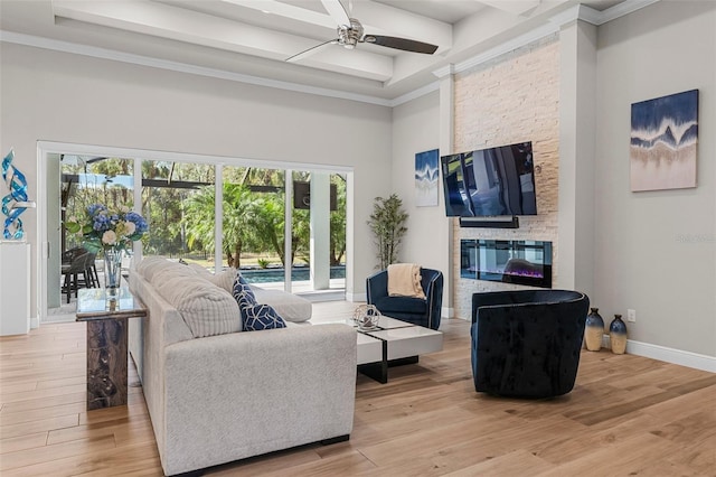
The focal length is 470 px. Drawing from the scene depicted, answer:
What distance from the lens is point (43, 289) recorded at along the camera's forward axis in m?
5.86

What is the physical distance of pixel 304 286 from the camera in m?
7.84

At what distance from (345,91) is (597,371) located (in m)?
5.53

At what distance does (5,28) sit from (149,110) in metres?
1.68

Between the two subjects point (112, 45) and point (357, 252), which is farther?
point (357, 252)

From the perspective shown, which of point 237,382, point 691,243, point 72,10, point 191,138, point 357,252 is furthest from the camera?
point 357,252

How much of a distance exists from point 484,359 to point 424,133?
15.6ft

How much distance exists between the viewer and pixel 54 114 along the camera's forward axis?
5711 millimetres

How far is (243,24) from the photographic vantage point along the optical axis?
592 centimetres

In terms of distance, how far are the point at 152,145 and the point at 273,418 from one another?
4.97 m

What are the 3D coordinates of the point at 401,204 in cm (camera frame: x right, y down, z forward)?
(72, -57, 785)

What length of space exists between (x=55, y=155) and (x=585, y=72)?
6359 mm

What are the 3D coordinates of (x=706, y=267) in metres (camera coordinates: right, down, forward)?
(3.04, 0.25, 4.09)

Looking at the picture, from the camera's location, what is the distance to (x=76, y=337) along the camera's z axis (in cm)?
523

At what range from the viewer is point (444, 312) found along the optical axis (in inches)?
263

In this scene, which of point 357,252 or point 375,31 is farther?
point 357,252

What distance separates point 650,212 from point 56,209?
6832 mm

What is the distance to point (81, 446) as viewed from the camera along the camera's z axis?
8.68ft

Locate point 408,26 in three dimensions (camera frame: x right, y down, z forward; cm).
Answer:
(62, -258, 571)

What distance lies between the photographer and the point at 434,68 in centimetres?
660

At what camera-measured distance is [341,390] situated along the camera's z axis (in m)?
2.64

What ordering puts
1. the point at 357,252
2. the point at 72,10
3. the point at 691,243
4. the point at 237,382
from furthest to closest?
1. the point at 357,252
2. the point at 72,10
3. the point at 691,243
4. the point at 237,382
